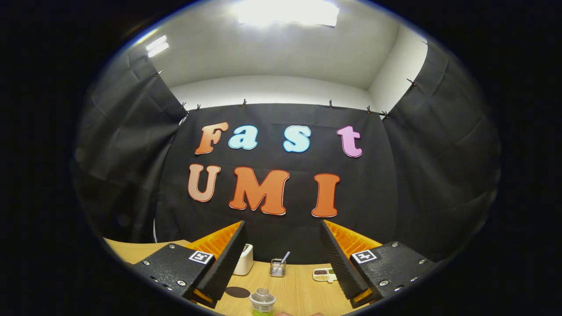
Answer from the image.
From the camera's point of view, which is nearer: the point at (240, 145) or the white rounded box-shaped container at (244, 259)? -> white rounded box-shaped container at (244, 259)
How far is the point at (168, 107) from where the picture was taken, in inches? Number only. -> 34.6
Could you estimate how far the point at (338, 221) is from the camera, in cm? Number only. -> 67.9
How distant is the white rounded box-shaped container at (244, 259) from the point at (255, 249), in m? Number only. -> 0.191
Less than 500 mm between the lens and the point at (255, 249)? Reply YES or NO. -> NO
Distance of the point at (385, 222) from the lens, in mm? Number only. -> 647
